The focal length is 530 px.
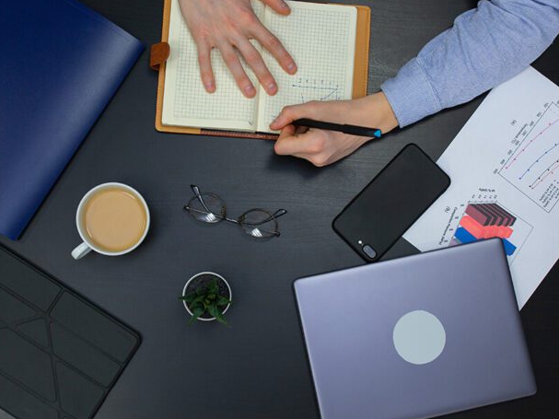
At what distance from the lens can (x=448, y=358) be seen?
87cm

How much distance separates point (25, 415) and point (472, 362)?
74 centimetres

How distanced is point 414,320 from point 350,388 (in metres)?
0.15

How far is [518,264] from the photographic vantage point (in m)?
0.94

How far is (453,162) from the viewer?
0.95 meters

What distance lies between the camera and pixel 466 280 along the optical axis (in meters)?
0.88

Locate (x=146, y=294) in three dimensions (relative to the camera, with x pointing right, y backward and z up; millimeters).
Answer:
(-226, -901, -144)

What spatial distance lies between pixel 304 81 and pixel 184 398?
1.90ft

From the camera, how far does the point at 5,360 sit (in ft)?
2.83

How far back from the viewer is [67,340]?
0.87m

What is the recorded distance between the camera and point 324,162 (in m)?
0.90

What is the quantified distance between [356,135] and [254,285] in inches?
12.1

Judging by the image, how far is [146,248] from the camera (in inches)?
35.6

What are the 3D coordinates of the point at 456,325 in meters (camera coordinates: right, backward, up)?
(0.29, -0.88, -0.19)

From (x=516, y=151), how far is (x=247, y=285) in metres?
0.53

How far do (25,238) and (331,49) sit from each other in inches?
24.3

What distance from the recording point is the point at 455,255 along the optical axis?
88 centimetres

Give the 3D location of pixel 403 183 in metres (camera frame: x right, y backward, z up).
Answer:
(0.22, -0.93, 0.04)
